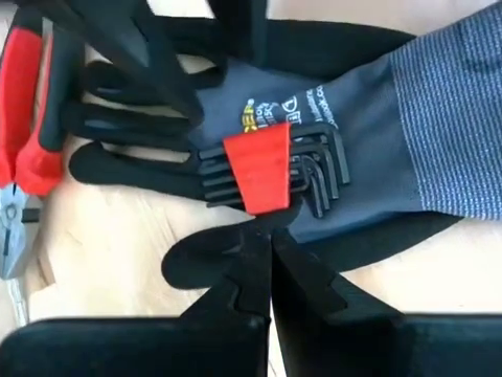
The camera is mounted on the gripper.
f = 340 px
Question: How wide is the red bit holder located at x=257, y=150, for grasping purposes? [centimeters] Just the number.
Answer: 2.2

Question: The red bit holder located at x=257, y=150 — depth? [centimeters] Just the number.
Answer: 13.7

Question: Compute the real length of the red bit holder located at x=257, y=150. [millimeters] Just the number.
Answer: 32

